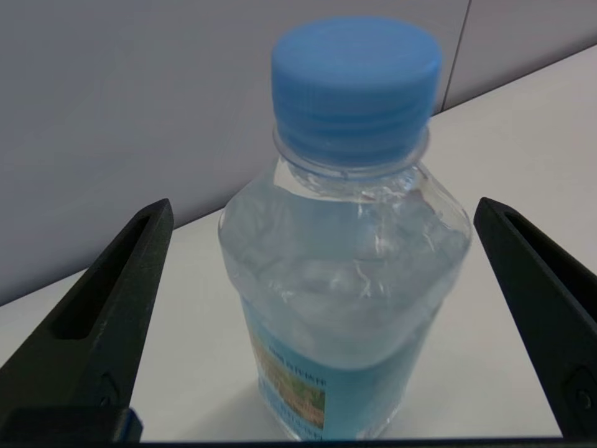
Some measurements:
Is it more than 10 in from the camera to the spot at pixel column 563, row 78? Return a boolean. true
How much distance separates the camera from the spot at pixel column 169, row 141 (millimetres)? 249 mm
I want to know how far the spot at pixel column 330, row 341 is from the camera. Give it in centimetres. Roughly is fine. 10 cm
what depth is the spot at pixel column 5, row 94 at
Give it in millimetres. 186 mm
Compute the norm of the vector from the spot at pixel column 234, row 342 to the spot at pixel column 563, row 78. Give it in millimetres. 431 mm
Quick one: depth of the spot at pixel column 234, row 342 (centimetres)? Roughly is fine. 22 cm
